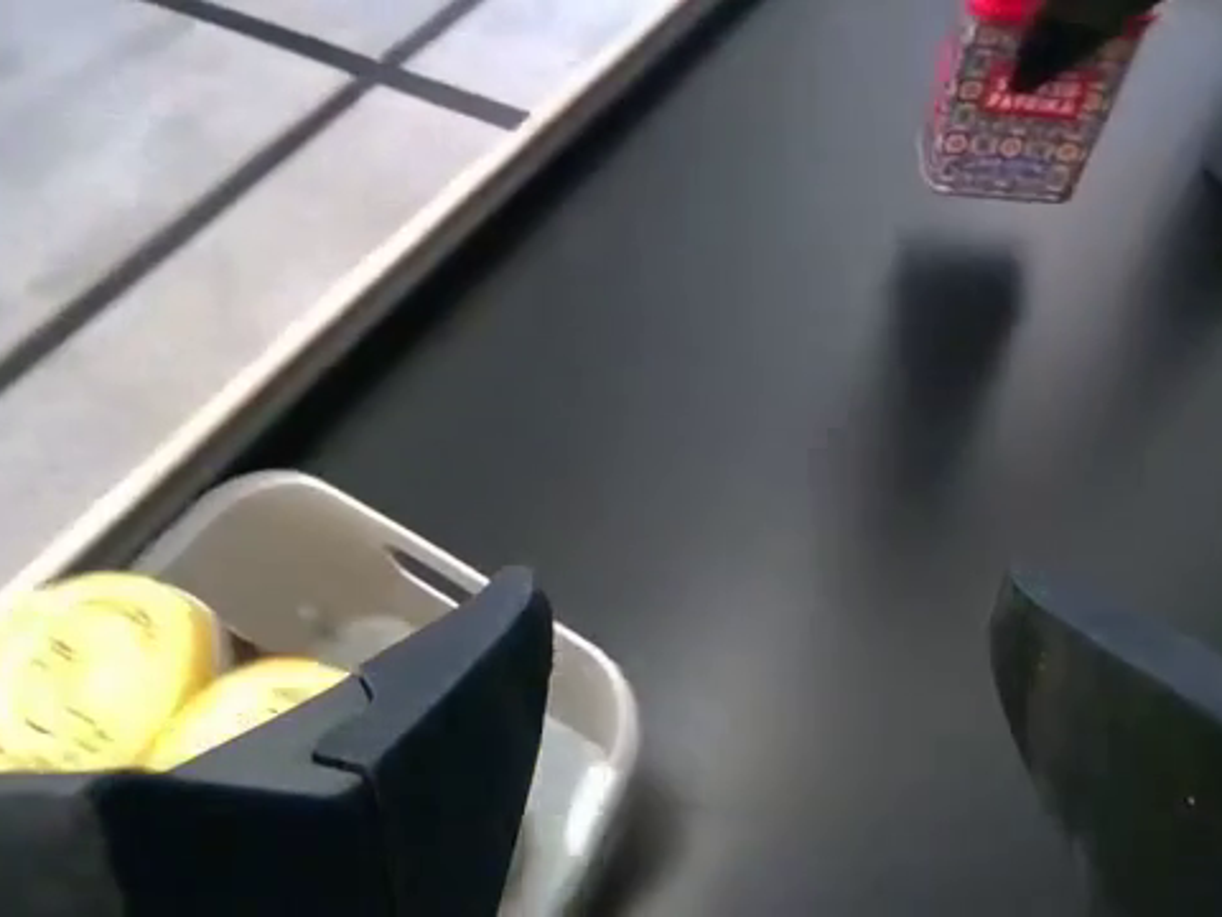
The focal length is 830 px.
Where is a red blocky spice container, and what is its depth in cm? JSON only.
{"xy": [1009, 141], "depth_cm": 33.0}
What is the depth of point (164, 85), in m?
1.87
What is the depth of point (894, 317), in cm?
37.1
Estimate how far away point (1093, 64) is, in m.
0.30
